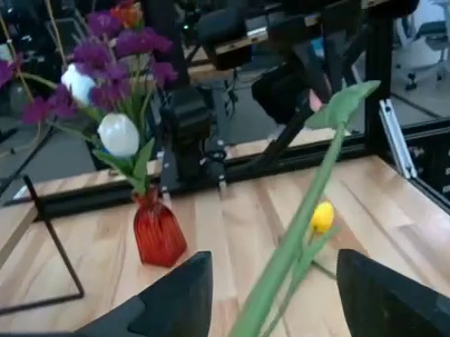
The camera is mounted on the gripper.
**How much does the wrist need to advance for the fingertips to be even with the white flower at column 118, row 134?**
Counting only the direction the gripper points, the white flower at column 118, row 134 is ahead of the jaw tips by 259 millimeters.

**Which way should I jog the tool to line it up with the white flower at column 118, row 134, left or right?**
The white flower at column 118, row 134 is positioned to the gripper's left.

